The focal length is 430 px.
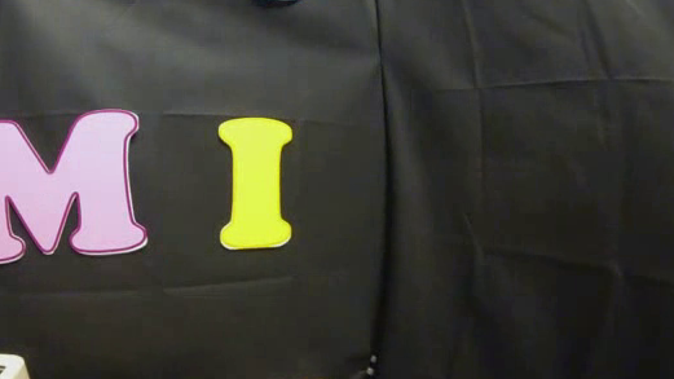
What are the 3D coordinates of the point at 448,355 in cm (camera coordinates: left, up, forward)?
(-29.2, -42.5, 90.0)

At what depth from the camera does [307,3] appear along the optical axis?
0.99 m

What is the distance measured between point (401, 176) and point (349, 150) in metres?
0.15

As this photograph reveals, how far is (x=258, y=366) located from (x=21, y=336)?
20.62 inches

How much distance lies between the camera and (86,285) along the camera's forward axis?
2.138 ft

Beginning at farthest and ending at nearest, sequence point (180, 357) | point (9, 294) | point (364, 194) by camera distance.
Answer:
point (364, 194) → point (180, 357) → point (9, 294)

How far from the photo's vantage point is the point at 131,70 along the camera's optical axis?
728 mm

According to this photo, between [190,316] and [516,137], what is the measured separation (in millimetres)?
823

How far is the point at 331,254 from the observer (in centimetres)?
96.5

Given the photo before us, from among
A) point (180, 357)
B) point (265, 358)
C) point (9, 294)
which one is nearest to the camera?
point (9, 294)

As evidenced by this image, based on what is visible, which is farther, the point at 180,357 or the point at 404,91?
the point at 404,91

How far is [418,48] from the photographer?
3.405ft

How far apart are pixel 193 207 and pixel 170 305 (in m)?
0.23

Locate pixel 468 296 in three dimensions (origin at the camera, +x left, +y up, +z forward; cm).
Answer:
(-31.6, -26.0, 89.3)

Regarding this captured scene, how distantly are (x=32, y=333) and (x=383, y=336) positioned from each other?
837 mm

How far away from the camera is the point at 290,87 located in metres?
0.93

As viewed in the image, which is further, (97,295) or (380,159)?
(380,159)

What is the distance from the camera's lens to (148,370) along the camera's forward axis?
0.70 metres

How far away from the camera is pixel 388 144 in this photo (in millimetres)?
1077

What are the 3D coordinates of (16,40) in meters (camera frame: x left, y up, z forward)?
(0.589, 0.367, 0.587)

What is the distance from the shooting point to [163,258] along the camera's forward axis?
0.74m

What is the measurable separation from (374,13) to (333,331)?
98.7 cm

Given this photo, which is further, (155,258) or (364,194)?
(364,194)
